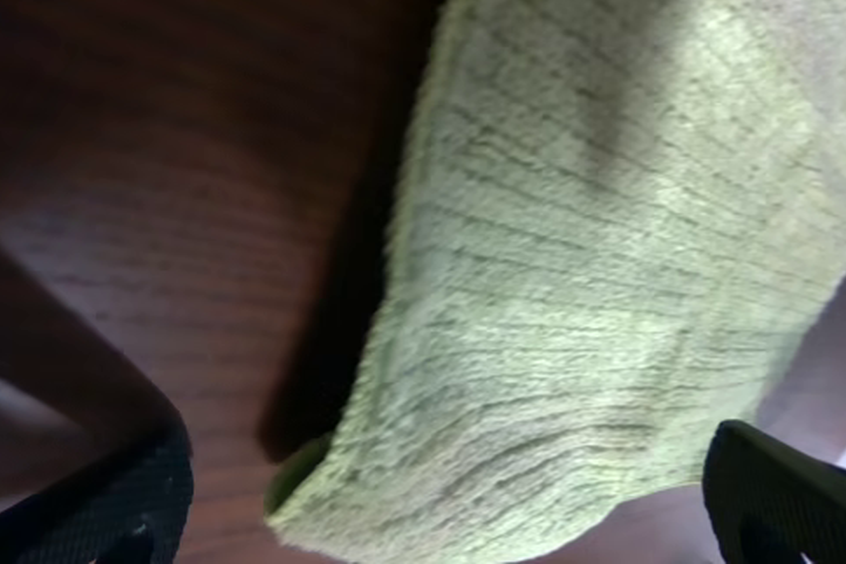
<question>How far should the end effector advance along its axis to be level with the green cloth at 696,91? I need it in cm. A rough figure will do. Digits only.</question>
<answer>7</answer>
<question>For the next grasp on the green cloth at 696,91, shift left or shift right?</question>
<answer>right</answer>
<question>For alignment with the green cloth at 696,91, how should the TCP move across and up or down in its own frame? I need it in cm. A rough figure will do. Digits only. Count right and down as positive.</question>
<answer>[6, -5]</answer>
